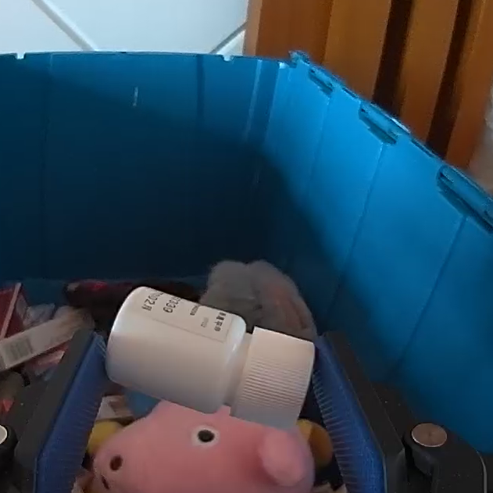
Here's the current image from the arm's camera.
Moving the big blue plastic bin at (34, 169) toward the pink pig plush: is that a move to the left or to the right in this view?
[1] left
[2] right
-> 2
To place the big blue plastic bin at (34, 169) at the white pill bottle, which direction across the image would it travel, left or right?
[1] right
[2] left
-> 1
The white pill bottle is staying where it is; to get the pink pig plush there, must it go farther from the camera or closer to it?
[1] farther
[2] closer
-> 2
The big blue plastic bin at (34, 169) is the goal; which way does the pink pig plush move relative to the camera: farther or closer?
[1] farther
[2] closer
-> 1
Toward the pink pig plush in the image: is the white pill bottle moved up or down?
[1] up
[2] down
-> 2
